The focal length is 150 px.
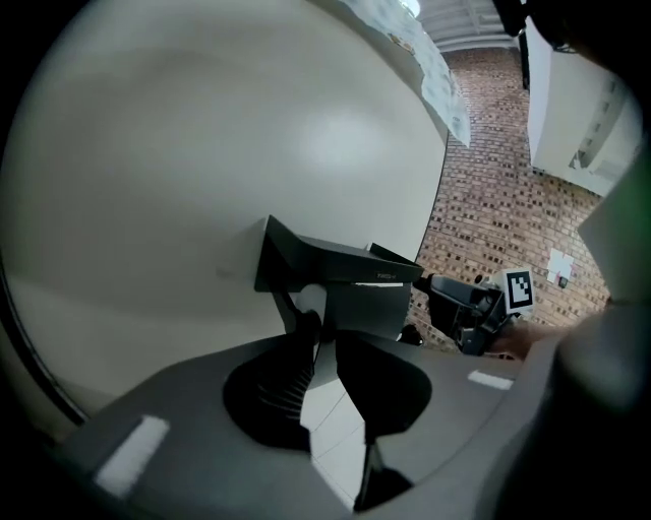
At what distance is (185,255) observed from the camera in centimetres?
12.2

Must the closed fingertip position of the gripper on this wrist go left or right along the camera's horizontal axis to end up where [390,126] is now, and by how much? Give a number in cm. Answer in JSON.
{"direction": "right", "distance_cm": 10.2}

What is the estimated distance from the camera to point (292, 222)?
0.18 metres

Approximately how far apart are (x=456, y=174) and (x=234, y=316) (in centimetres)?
306.9

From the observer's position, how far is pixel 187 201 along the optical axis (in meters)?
0.11

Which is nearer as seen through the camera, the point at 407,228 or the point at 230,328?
the point at 230,328

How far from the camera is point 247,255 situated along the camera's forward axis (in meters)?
0.16

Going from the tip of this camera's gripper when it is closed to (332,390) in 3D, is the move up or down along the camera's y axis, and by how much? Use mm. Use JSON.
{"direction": "down", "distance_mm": 369}

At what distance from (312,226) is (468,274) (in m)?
2.26

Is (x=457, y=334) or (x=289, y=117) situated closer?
(x=289, y=117)

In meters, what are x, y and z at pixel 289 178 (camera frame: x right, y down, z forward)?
(-0.040, -0.089, 0.156)

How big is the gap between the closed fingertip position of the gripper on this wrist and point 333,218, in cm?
14.4

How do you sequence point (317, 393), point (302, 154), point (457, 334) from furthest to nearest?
point (317, 393)
point (457, 334)
point (302, 154)

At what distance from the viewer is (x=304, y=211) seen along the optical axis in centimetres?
17.9

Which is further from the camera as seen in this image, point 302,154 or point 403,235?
point 403,235

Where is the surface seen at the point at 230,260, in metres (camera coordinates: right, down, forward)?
(-0.102, 0.002, 0.149)

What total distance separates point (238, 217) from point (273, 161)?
0.07 m

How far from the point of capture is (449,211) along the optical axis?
1.90 m

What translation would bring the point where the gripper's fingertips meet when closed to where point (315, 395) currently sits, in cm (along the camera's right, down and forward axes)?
(-3.7, 34.4, 24.4)

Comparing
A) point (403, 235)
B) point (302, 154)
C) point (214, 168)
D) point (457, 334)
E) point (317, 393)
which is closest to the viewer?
point (214, 168)

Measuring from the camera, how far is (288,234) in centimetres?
11.7

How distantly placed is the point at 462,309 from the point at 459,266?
2144 mm

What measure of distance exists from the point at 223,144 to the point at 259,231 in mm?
95

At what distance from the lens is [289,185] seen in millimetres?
158

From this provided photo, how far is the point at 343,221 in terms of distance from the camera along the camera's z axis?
216mm

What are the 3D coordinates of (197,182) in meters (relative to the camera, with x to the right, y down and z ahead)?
(-0.118, -0.071, 0.109)

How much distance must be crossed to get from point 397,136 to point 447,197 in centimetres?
258.9
